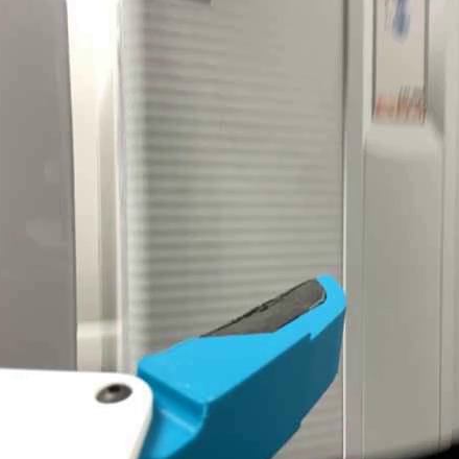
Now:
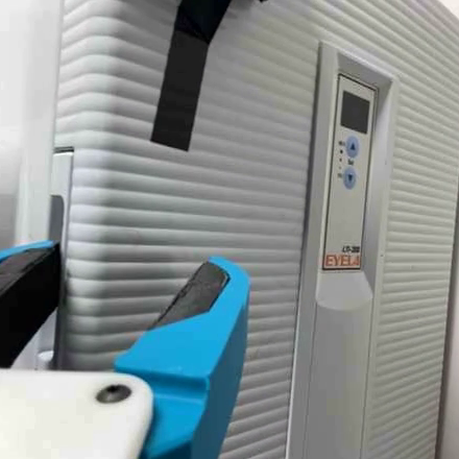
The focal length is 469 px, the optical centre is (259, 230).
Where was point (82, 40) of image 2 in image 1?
out of view
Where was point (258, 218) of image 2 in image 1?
[286, 62]
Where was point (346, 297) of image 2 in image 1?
[406, 149]
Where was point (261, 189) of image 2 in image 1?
[287, 34]
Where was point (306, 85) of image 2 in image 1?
out of view
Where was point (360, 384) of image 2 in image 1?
[434, 244]
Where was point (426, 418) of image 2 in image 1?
out of view
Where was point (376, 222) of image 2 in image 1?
[440, 72]
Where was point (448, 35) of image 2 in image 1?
out of view
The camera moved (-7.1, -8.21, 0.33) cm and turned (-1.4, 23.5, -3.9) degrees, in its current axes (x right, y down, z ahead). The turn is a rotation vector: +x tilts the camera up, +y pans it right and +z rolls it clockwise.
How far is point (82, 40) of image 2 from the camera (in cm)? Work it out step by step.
Same point in image 1: out of view, so can't triangulate
Estimated depth: about 16.3 cm
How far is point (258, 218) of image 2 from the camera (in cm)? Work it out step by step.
Same point in image 1: (286, 62)
Lens distortion: small
With the camera's turn undone = (286, 62) rotated by (1.4, -23.5, 3.9) degrees = (99, 34)
Parallax in y = 34 - 218 = -184 px
Pixels from centre = 34 - 230 = -196 px
Depth = (focal length * move down - pixels from centre * move ahead) / parallax = (469 * (-8.21) - (-196) * 0.33) / (-184) = (-3850.49 - (-64.68)) / (-184) = -3785.81 / (-184) = 20.6 cm
